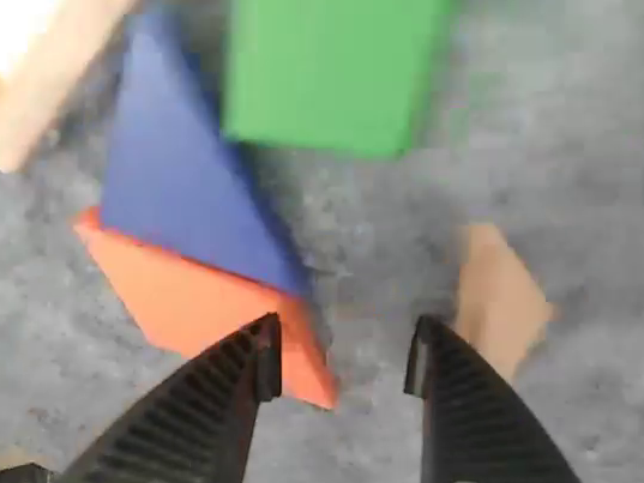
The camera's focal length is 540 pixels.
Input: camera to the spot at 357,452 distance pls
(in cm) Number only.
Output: 15.5
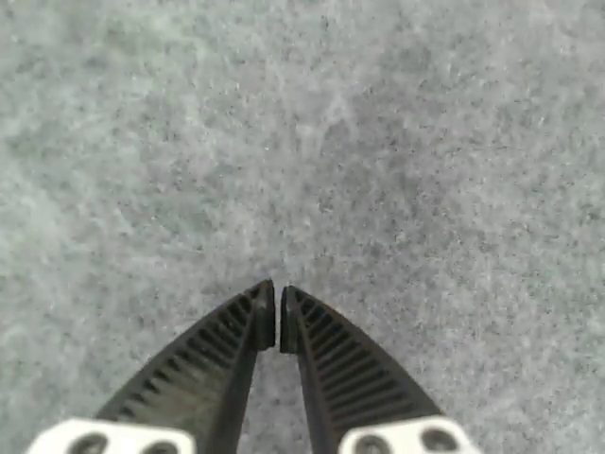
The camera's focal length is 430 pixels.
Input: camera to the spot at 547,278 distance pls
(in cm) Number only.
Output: 16.5
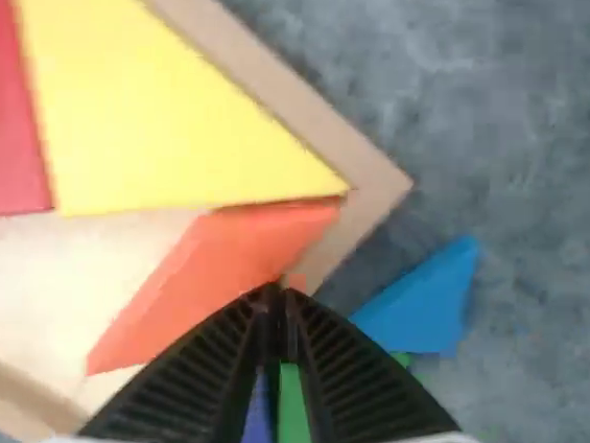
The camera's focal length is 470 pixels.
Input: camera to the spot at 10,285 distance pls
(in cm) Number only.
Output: 12.5
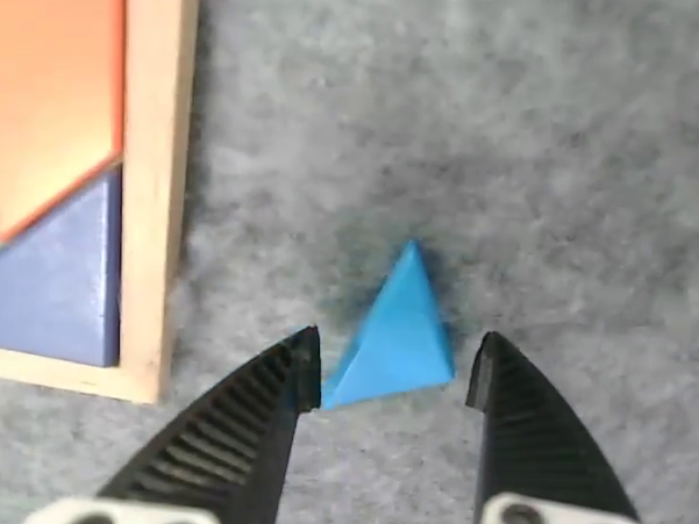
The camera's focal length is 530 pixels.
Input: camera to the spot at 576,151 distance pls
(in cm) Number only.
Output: 10.6
